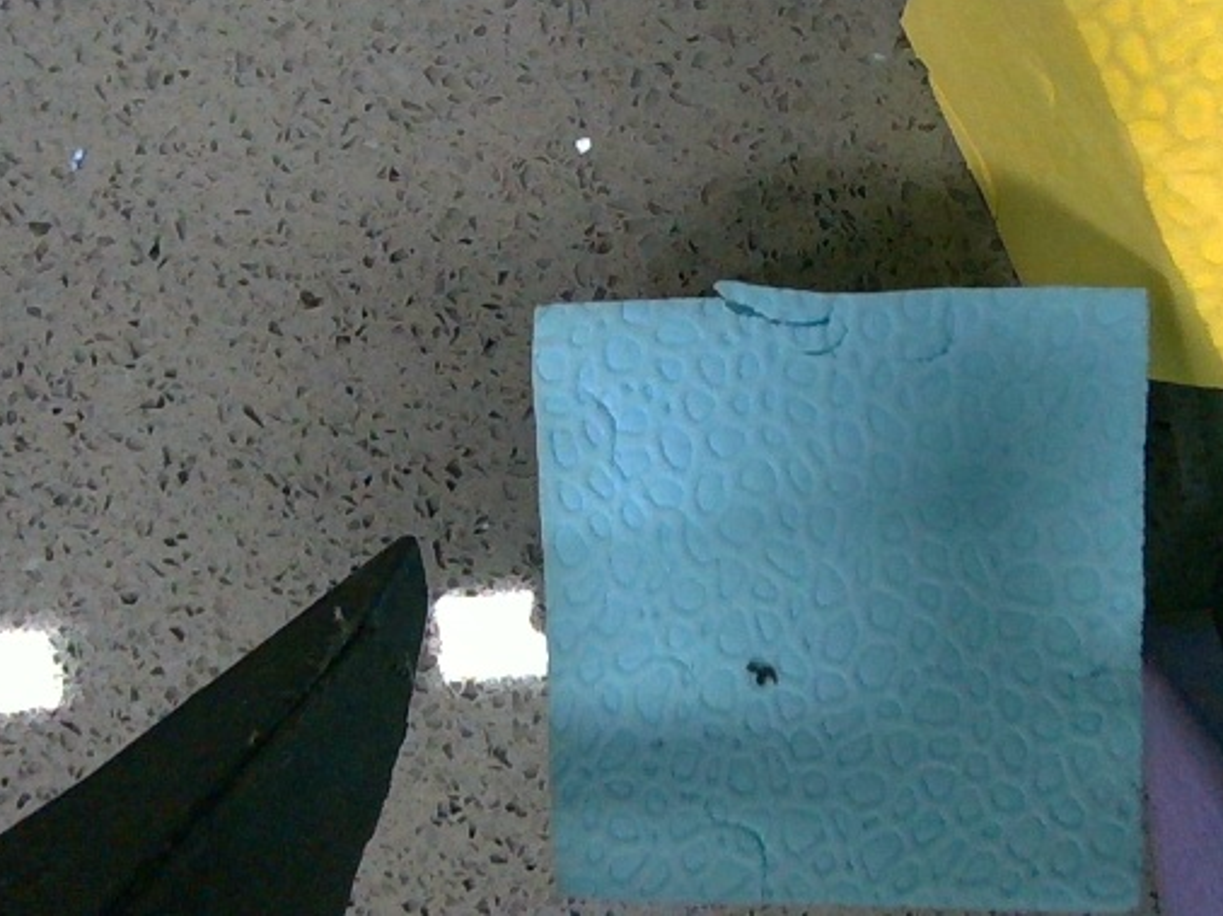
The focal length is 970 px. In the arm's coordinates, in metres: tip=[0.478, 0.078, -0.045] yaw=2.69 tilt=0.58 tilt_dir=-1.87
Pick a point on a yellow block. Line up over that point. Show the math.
Yellow block: at (1200, 10)
Going straight down, the gripper lands at: (797, 563)
Offset right in the picture ≈ 0.034 m
Offset up in the picture ≈ 0.052 m
Picture right, in the arm's axes = (cos(yaw), sin(yaw)) = (cos(2.69), sin(2.69)) = (-0.900, 0.436)
Picture up, in the arm's axes = (-sin(yaw), cos(yaw)) = (-0.436, -0.900)
Move = offset right × picture right + offset up × picture up = 0.034 × (-0.900, 0.436) + 0.052 × (-0.436, -0.900) = (-0.053, -0.032) m
New position = tip + move = (0.478, 0.078) + (-0.053, -0.032) = (0.425, 0.046) m
Distance to move = √((-0.053)² + (-0.032)²) = 0.062 m
Already lined up (within 0.02 m)? 0.062 ≥ 0.02, so no
